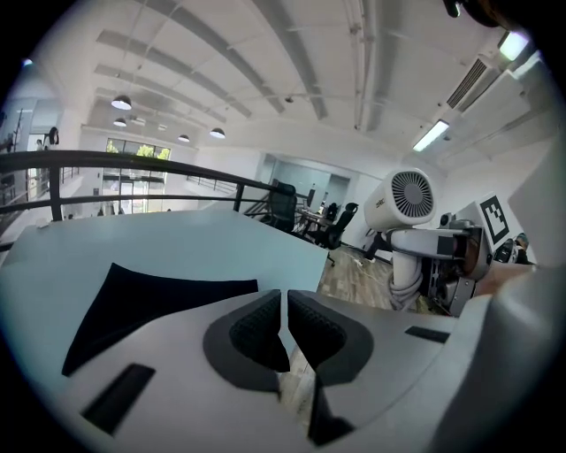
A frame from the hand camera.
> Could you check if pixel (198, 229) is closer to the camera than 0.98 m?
Yes.
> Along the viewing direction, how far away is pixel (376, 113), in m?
2.436 m.
